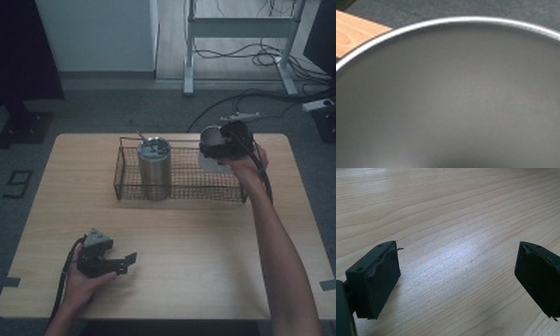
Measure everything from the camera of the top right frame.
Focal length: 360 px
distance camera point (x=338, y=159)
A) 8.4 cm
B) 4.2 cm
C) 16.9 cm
A) 8.4 cm
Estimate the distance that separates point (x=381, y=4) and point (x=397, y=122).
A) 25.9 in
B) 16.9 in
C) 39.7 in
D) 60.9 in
D) 60.9 in
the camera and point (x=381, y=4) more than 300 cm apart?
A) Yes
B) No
B) No
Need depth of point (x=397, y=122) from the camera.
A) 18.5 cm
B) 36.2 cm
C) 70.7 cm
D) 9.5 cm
D) 9.5 cm
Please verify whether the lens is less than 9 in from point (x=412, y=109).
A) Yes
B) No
A) Yes
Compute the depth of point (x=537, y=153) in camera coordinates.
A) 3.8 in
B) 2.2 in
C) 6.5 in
A) 3.8 in
